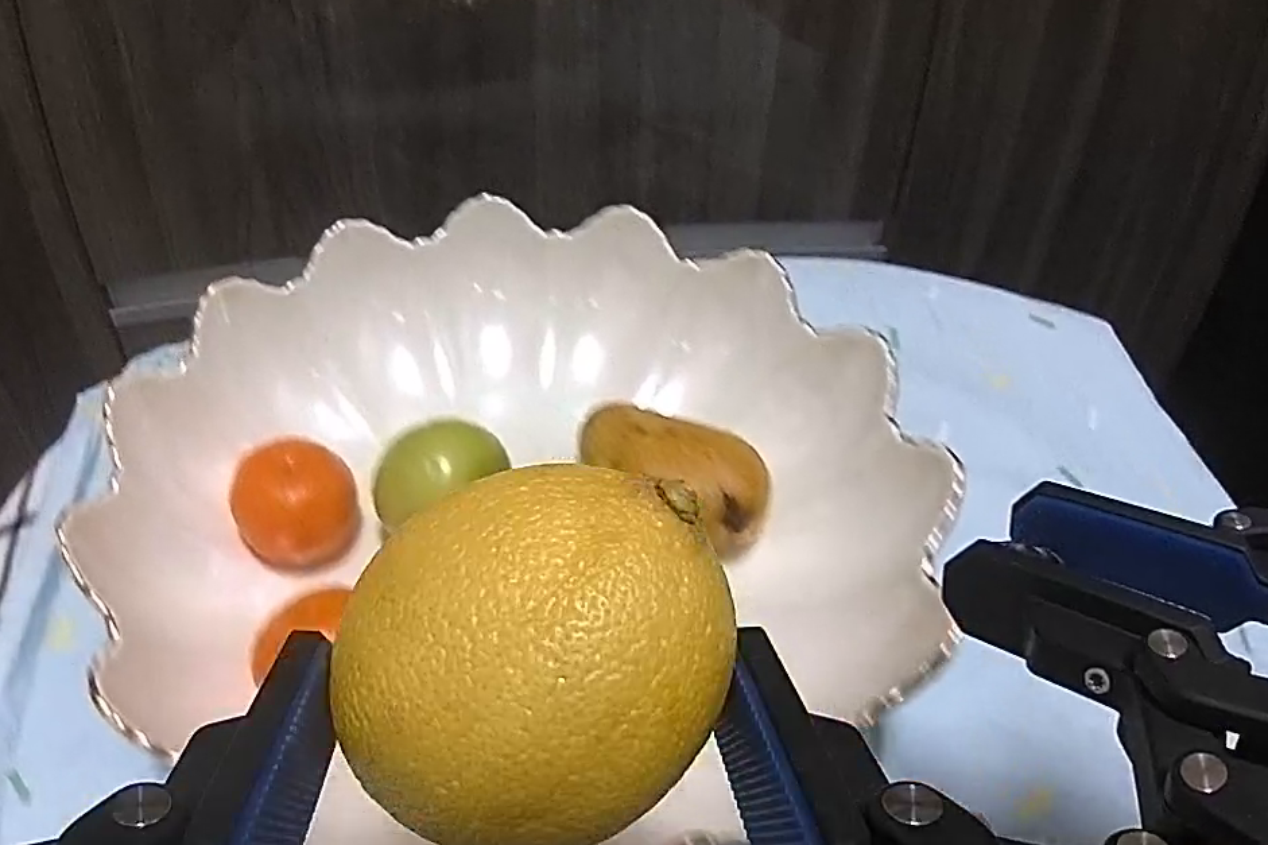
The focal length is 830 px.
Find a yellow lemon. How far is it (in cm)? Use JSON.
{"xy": [536, 647], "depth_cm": 9.4}
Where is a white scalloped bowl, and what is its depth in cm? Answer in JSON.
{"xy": [507, 325], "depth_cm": 35.3}
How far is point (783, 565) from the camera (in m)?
0.285
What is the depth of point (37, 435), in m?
0.616
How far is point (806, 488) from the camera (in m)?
0.296
